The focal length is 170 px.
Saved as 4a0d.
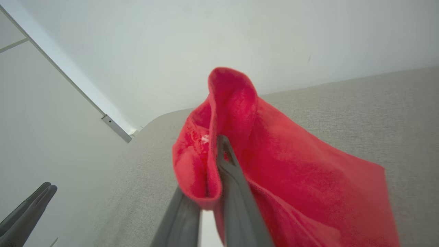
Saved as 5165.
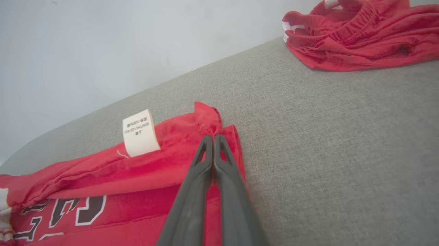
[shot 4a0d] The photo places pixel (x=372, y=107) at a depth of 22.5 centimeters.
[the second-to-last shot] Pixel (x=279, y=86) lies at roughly 53.7 centimeters from the camera.
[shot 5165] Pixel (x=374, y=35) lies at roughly 17.2 centimeters from the camera.
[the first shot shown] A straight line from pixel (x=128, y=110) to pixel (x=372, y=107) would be 106.2 centimeters long.
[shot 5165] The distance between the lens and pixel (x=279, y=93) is 19.2 centimeters.
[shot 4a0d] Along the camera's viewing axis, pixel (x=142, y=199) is 30.4 centimeters out.
